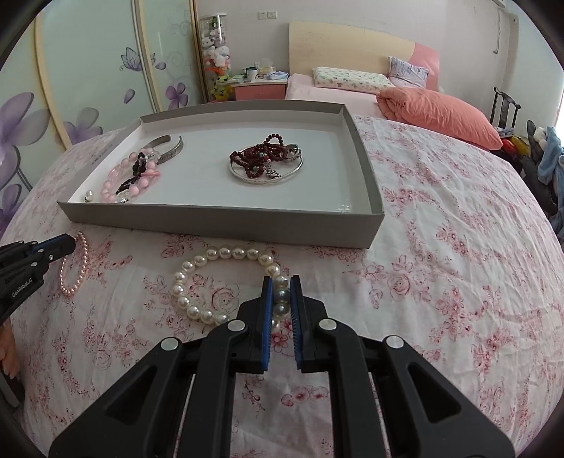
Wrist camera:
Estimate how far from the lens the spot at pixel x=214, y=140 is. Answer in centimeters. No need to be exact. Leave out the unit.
25
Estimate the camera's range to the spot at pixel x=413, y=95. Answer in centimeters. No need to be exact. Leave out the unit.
80
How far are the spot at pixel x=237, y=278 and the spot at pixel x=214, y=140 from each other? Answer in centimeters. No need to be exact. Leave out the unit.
19
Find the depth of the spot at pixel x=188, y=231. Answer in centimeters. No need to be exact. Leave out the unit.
15
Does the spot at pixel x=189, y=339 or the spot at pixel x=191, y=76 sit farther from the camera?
spot at pixel x=191, y=76
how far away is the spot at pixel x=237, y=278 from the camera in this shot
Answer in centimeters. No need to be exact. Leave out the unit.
14
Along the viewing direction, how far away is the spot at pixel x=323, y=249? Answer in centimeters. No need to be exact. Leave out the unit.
15
